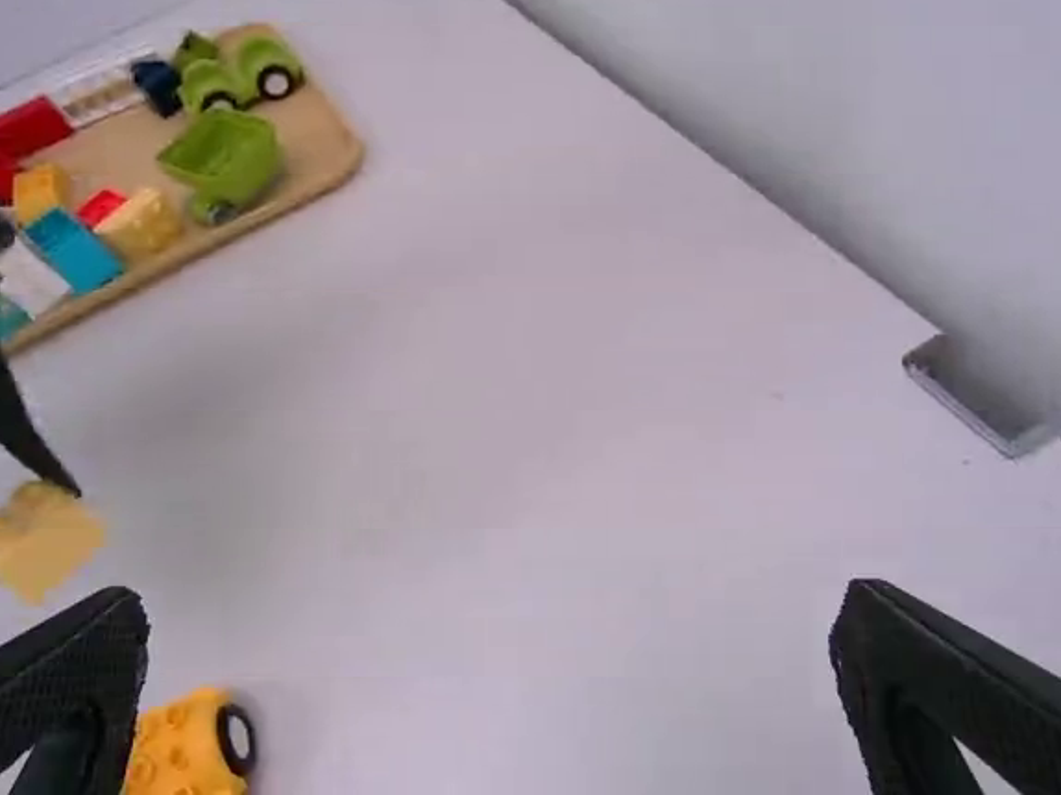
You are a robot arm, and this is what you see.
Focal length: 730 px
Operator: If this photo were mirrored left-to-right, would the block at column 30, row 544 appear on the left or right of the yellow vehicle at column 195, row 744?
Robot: Right.
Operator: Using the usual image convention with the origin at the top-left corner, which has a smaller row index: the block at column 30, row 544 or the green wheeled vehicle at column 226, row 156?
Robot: The green wheeled vehicle.
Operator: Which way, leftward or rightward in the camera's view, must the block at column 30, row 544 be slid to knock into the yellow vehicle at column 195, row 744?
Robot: Rightward.
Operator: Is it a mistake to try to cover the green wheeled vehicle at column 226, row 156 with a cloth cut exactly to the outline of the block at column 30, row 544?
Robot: Yes.
